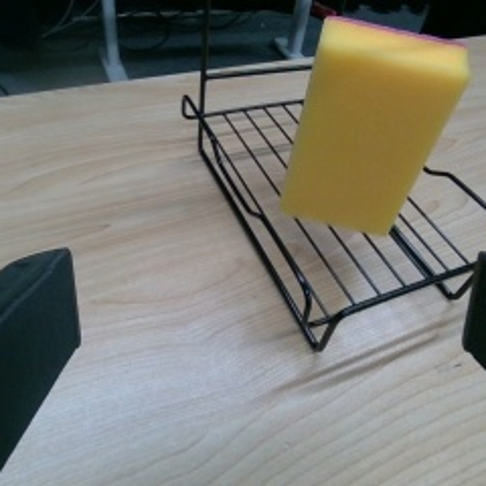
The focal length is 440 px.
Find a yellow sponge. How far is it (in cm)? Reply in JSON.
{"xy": [391, 75], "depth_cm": 19.8}
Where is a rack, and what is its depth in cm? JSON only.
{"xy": [341, 270], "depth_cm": 29.9}
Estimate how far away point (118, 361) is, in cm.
24.0
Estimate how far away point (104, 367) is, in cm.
23.7
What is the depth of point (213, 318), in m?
0.264
